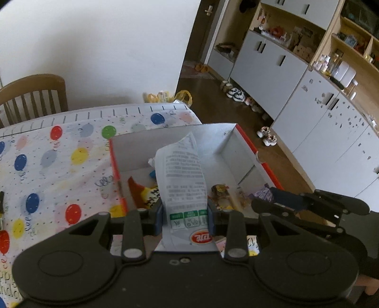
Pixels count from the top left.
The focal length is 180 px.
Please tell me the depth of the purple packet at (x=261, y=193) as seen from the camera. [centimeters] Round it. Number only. 20
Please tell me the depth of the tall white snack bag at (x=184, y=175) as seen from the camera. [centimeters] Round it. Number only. 14
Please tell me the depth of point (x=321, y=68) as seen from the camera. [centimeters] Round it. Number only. 117
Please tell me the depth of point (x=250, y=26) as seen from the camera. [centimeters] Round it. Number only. 167
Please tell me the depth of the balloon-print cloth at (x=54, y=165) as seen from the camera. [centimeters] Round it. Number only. 32
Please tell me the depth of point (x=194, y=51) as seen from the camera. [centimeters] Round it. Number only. 256
